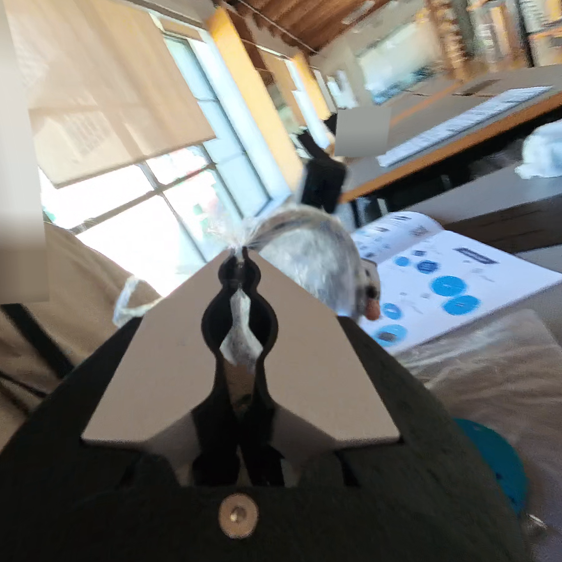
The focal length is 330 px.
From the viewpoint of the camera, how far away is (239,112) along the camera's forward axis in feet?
15.471

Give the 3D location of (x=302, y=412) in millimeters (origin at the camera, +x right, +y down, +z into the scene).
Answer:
(4, 27, 69)

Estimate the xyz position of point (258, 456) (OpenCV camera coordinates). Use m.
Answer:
(-0.021, 0.155, 0.287)

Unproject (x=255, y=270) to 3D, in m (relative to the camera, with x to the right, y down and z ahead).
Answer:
(-0.010, -0.004, 0.118)

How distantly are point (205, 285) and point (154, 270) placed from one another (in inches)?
103.25

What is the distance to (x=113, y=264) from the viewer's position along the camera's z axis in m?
0.436

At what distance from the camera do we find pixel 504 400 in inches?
10.44

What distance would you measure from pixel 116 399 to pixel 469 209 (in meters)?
0.621

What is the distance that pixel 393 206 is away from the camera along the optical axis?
150.0 cm

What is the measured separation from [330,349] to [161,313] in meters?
0.049

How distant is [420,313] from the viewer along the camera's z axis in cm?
39.9

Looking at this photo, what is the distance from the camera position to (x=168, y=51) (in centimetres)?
329.9

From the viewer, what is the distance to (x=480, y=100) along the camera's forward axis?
132.1cm

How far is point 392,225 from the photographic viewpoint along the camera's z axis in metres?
0.625

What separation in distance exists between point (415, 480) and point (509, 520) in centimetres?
1.4

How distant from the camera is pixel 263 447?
0.279 metres
